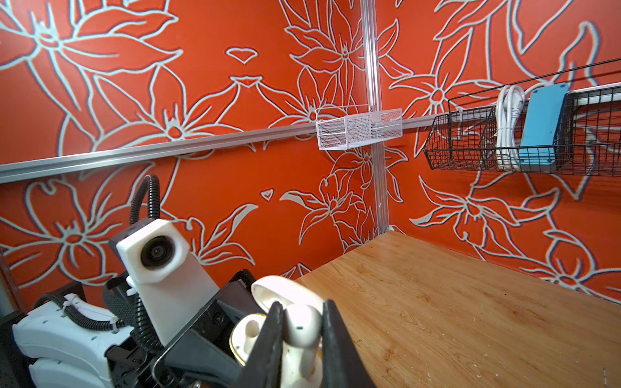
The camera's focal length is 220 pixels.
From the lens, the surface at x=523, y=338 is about 39.9 centimetres away.
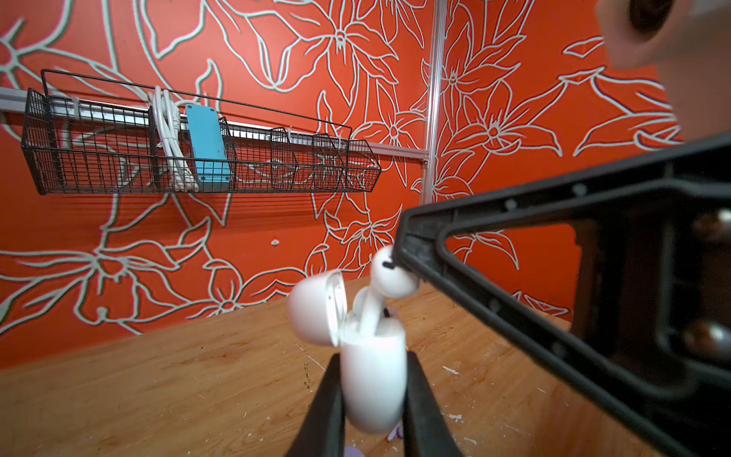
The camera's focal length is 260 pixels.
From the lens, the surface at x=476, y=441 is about 32.7 centimetres away.
